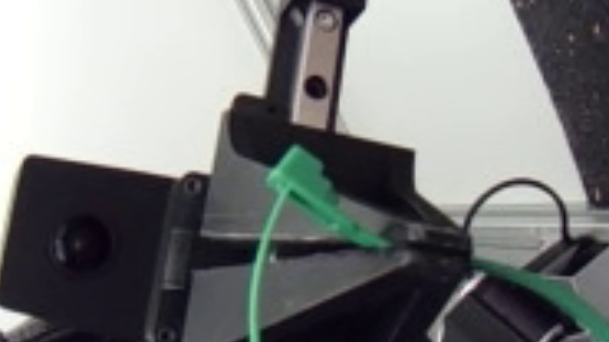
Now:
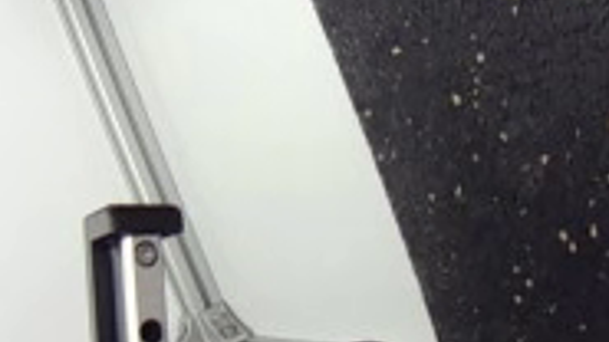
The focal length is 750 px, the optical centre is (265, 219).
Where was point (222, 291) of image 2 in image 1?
hidden
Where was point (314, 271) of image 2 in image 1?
[458, 131]
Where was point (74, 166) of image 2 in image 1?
[213, 50]
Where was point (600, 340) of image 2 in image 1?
out of view
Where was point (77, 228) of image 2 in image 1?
[220, 110]
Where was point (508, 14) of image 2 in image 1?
out of view
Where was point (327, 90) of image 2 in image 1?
out of view
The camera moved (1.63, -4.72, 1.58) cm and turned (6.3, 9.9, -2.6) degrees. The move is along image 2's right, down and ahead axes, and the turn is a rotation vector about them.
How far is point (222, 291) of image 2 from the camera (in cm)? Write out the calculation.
In image 1: hidden, so can't triangulate
Depth by eye ≈ 84.5 cm
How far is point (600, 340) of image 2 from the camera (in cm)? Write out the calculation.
In image 1: out of view, so can't triangulate
Depth by eye ≈ 42.5 cm
